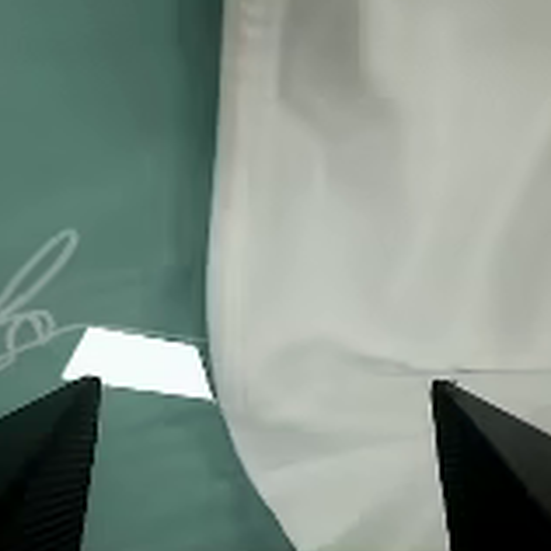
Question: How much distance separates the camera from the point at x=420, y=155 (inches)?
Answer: Estimated at 9.9 inches.

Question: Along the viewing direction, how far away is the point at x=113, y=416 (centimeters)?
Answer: Somewhere near 25.6 centimeters.

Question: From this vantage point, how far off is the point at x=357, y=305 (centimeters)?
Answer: I'd say 27.4 centimeters.

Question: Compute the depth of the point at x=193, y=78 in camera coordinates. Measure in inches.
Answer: I'd estimate 8.1 inches.

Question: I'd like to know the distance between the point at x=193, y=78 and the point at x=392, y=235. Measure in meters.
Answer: The distance is about 0.089 meters.

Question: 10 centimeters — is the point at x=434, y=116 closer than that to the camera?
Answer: no

